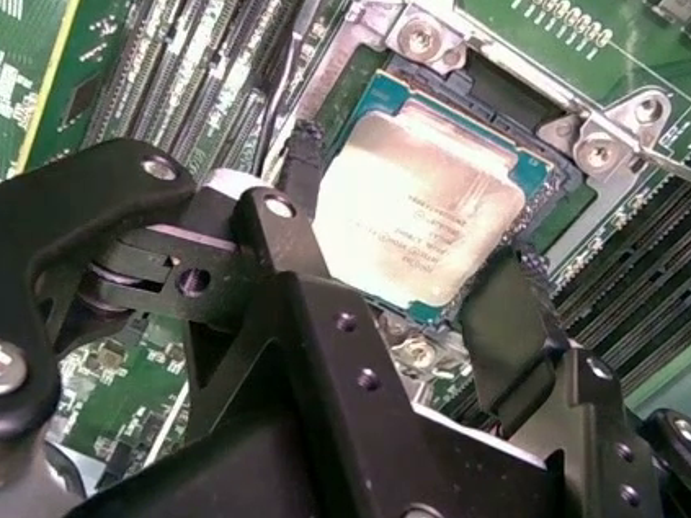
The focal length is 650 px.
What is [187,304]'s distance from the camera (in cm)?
10.8

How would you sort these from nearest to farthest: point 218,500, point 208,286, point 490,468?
point 218,500 → point 490,468 → point 208,286

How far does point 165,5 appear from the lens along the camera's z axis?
13.4 centimetres

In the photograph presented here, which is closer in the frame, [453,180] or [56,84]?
[56,84]

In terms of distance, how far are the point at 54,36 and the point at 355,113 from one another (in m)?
0.068

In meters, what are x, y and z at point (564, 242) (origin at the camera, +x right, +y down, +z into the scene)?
(0.054, -0.004, 0.158)

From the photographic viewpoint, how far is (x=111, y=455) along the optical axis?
8.64 inches

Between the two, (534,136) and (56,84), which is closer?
(56,84)

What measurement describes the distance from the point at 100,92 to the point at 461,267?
91mm

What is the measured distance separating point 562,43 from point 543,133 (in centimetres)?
1.9

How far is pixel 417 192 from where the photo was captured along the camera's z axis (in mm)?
147

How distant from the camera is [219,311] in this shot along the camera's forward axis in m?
0.110

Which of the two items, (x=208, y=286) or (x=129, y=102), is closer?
(x=208, y=286)

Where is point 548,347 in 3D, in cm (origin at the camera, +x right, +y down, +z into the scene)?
(3.7, 1.6, 11.8)

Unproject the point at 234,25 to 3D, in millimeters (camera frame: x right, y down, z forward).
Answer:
(-23, -49, 136)

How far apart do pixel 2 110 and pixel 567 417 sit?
14.1 cm

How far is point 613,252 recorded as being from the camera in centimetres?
15.9

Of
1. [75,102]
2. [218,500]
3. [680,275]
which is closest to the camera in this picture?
[218,500]

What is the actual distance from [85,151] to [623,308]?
133mm

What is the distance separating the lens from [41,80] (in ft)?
0.488

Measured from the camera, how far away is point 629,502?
8.4cm

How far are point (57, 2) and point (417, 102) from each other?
7.9cm

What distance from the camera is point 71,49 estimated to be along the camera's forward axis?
4.48 inches
